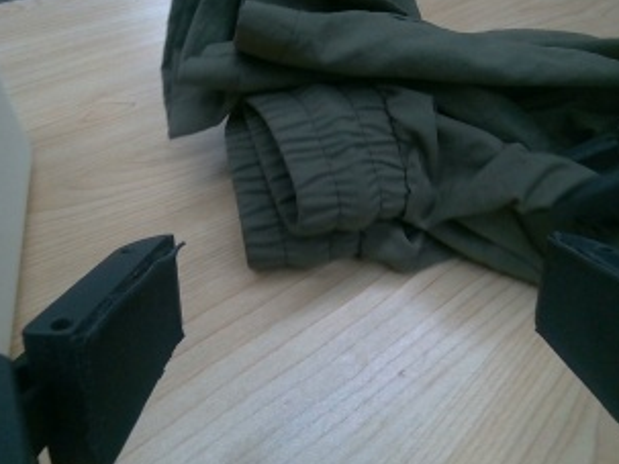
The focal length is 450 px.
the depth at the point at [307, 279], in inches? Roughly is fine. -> 8
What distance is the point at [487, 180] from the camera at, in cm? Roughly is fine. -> 17
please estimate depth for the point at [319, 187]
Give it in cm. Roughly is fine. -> 17
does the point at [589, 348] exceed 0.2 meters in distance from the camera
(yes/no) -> No.
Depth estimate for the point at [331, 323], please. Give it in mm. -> 178
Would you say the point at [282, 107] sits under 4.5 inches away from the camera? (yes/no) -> No.
